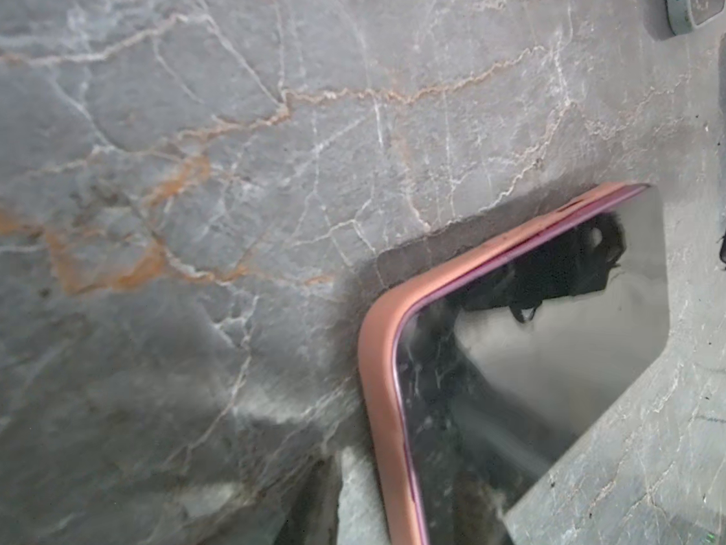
[request] What's the depth to the spot at pixel (364, 361) in mm? Digits only.
[reply] 105
[request] What's the depth to the spot at pixel (466, 394) in mm? Digits only.
[reply] 115
[request] What's the depth to the spot at pixel (494, 16) in mm? Digits only.
[reply] 129
[request] What's the depth to the spot at pixel (135, 120) in mm? Digits only.
[reply] 77
[request] What's the depth to the spot at pixel (418, 140) in mm? Digits only.
[reply] 115
[request] What's the depth to the spot at pixel (144, 47) in mm? Digits only.
[reply] 77
